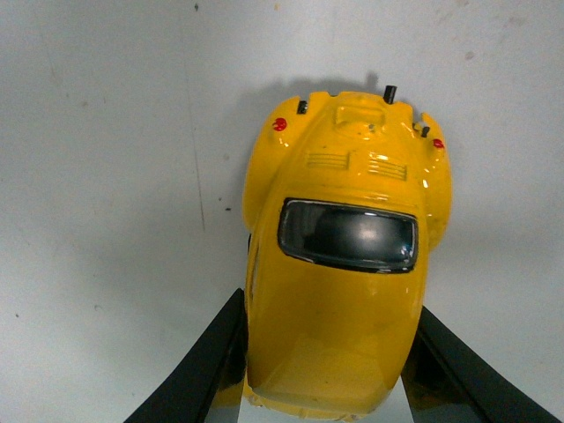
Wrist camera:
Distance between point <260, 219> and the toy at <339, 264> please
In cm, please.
1.9
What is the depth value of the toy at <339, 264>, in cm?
6.8
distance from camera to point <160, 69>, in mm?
90
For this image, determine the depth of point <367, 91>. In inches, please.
3.2
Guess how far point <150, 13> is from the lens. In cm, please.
8.4
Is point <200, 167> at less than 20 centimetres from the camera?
yes
